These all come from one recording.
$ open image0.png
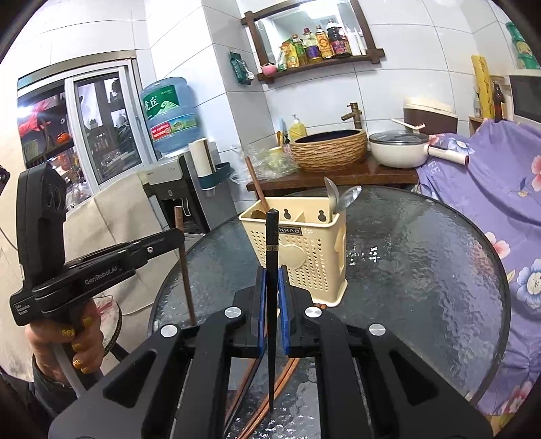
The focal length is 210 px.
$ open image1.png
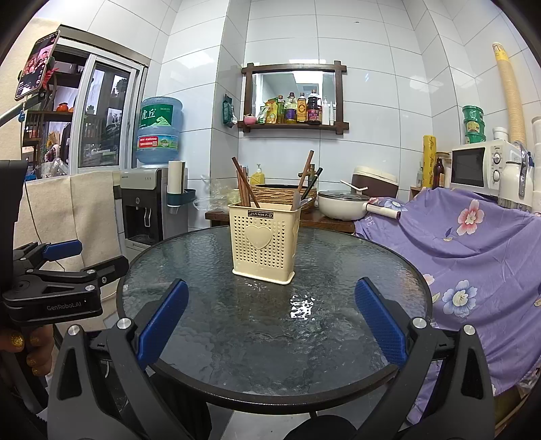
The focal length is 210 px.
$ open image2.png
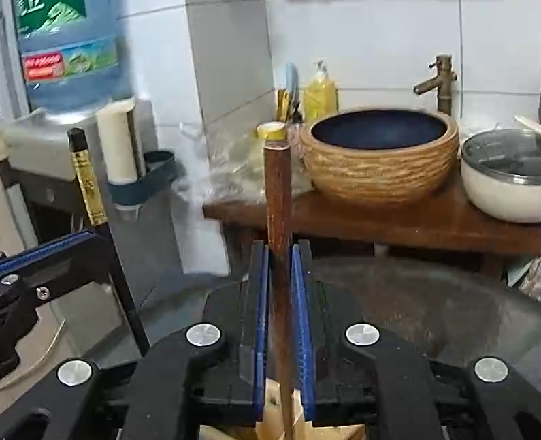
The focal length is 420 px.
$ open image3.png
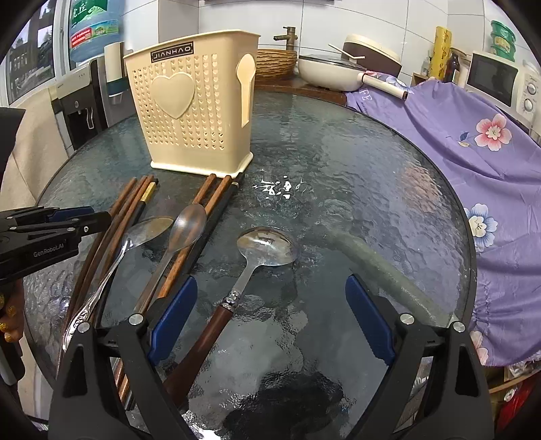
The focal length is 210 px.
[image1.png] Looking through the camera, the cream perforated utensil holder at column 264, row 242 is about 0.410 m away.
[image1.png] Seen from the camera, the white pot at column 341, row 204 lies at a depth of 0.956 m.
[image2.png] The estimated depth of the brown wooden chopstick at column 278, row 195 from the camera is 0.111 m.
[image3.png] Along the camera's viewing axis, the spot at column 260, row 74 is 0.669 m out.
